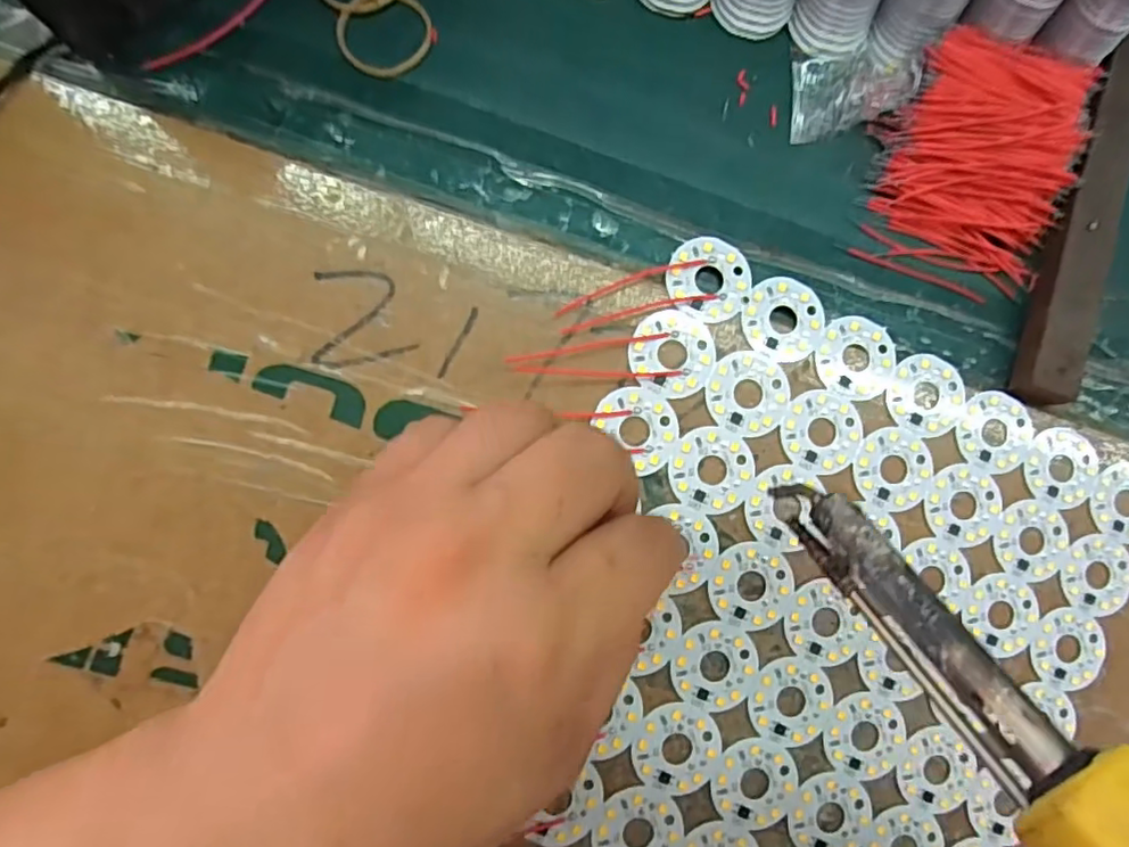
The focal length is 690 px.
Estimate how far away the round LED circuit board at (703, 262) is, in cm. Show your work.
Edge pixels: (664, 278), (752, 278)
True size: about 3.2 cm
Size in pixels = 752 - 664 = 88 px
Depth = focal length * true size / size in pixels = 690 * 3.2 / 88 = 25.1 cm
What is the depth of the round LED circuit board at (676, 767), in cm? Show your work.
Edge pixels: (676, 702), (676, 796)
True size: about 3.2 cm
Size in pixels = 796 - 702 = 94 px
Depth = focal length * true size / size in pixels = 690 * 3.2 / 94 = 23.5 cm
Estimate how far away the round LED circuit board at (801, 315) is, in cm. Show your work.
Edge pixels: (783, 276), (783, 363)
True size: about 3.2 cm
Size in pixels = 363 - 276 = 87 px
Depth = focal length * true size / size in pixels = 690 * 3.2 / 87 = 25.4 cm
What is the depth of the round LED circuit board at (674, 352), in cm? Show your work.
Edge pixels: (671, 309), (671, 399)
True size: about 3.2 cm
Size in pixels = 399 - 309 = 90 px
Depth = focal length * true size / size in pixels = 690 * 3.2 / 90 = 24.5 cm
